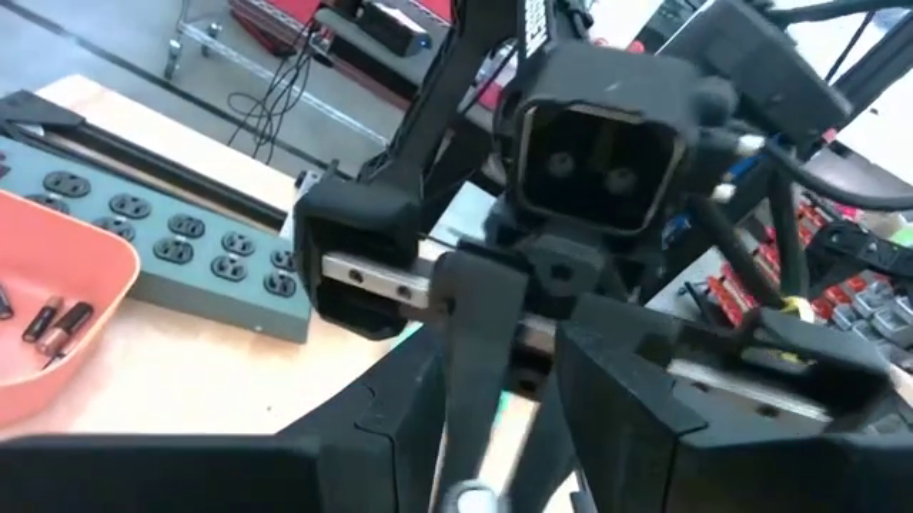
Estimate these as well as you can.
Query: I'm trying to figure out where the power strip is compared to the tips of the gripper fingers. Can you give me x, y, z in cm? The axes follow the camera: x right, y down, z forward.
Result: -24.6, -0.5, 33.8
